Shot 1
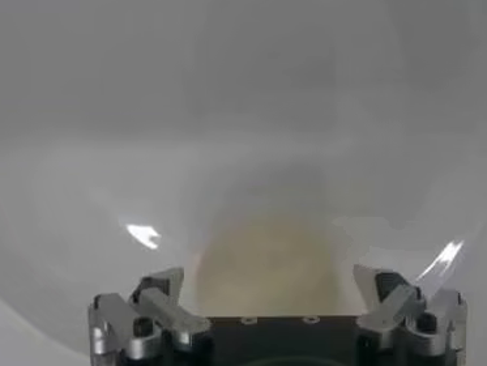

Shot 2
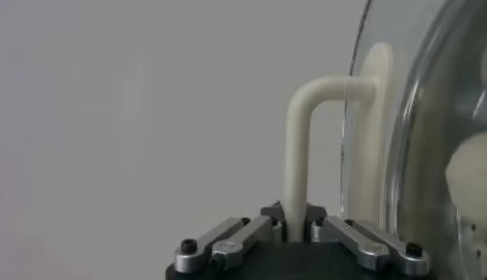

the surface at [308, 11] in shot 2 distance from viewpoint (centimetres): 49.5
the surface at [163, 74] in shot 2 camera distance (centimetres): 53.4
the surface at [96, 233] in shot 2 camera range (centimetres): 60.3
